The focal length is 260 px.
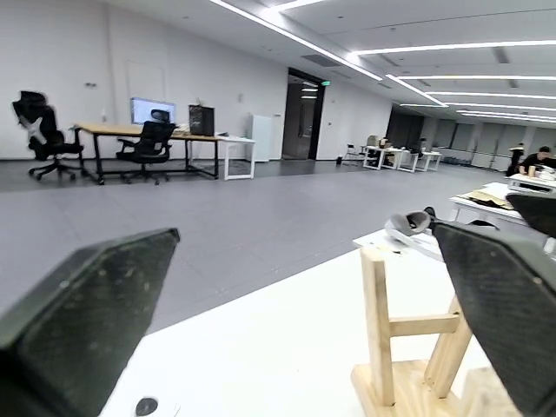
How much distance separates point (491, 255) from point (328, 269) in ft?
2.233

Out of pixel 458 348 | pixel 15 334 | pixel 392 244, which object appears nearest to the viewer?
pixel 15 334

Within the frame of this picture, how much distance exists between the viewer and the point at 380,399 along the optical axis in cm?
35.0

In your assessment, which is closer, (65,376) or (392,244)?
(65,376)

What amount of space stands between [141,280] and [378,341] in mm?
322

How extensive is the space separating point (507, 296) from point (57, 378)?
9.7 cm

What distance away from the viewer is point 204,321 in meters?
0.493

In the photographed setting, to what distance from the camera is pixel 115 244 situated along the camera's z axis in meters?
0.066

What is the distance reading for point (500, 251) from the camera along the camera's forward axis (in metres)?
0.065

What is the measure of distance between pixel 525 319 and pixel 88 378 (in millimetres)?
96

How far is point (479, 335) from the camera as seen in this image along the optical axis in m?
0.076

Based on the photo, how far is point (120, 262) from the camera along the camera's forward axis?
0.066 meters

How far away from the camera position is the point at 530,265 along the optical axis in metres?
0.057

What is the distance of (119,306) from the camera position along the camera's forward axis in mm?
66

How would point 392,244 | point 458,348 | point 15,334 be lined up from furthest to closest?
point 392,244 > point 458,348 > point 15,334

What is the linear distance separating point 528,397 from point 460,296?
0.031 m

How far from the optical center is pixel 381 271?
313 mm

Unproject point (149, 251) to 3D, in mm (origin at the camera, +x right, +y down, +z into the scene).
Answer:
(-43, 9, 78)

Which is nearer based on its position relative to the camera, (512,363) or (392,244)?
(512,363)

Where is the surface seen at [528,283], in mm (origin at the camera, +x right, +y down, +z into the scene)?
(51, 13, 56)

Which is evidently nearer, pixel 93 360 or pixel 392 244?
pixel 93 360

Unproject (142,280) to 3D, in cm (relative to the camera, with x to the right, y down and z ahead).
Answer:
(-4.3, 1.7, 7.5)

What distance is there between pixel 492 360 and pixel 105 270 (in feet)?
0.332
